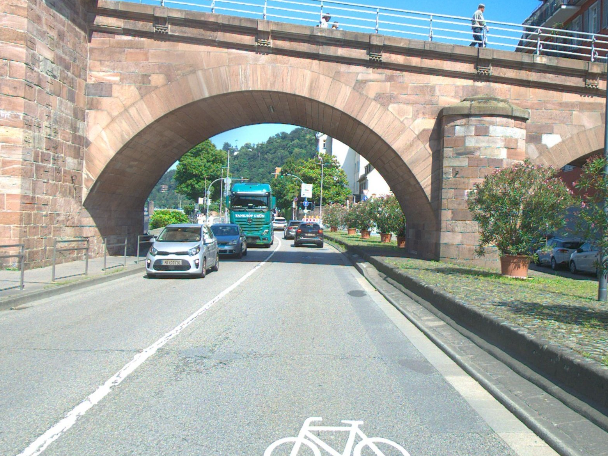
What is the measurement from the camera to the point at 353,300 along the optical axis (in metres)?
13.2

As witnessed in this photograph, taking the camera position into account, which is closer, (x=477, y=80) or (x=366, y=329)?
(x=366, y=329)

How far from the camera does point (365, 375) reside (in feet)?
21.1

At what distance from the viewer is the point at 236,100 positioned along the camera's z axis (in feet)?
72.5

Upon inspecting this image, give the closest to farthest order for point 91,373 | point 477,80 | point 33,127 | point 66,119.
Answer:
point 91,373, point 33,127, point 66,119, point 477,80

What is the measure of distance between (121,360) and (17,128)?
1161 centimetres

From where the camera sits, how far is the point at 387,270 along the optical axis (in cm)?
1800

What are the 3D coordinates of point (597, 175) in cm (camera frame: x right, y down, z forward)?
(374, -64, 794)

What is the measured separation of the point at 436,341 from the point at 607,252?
2388 mm

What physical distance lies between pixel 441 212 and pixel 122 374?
601 inches

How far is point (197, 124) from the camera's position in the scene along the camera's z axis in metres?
24.2

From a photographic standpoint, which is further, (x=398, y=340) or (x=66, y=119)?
(x=66, y=119)

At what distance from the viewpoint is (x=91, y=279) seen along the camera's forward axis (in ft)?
51.2

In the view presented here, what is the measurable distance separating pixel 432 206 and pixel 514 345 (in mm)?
13910

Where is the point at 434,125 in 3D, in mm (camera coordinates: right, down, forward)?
(4300, -3233, 20629)

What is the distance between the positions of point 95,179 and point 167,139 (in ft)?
12.3

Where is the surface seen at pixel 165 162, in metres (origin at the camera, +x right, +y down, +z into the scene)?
(-5.81, -2.63, 26.59)

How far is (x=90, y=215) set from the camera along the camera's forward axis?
21.6 m

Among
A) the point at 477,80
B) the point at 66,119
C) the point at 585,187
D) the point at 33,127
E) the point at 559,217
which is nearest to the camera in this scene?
the point at 585,187

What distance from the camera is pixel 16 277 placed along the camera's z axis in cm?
1519

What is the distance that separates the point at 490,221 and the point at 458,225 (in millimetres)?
3763

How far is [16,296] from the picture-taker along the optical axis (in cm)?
1200

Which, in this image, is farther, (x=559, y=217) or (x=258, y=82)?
(x=258, y=82)
